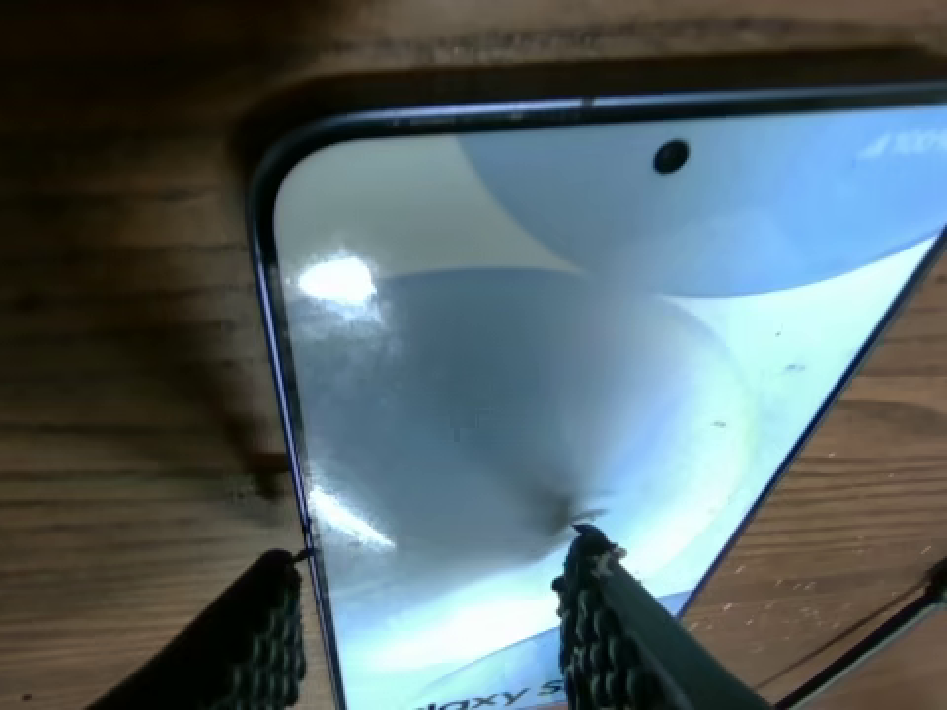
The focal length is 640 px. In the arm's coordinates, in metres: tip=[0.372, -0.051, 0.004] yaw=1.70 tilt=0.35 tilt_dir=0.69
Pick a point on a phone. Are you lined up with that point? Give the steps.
Phone: pixel (596, 255)
Where the gripper would land: (399, 550)
Gap right in the image ≈ 0.021 m
Gap up in the image ≈ 0.053 m
Image right, in the arm's axes = (cos(yaw), sin(yaw)) = (cos(1.70), sin(1.70)) = (-0.129, 0.992)
Image up, in the arm's axes = (-sin(yaw), cos(yaw)) = (-0.992, -0.129)
Move = gap right * image right + gap up * image up = 0.021 * (-0.129, 0.992) + 0.053 * (-0.992, -0.129) = (-0.055, 0.014) m
Target = tip + move = (0.372, -0.051) + (-0.055, 0.014) = (0.317, -0.037) m
Distance to move = sqrt((-0.055)^2 + 0.014^2) = 0.057 m
Lined up (within 0.02 m)? 0.057 >= 0.02, so no
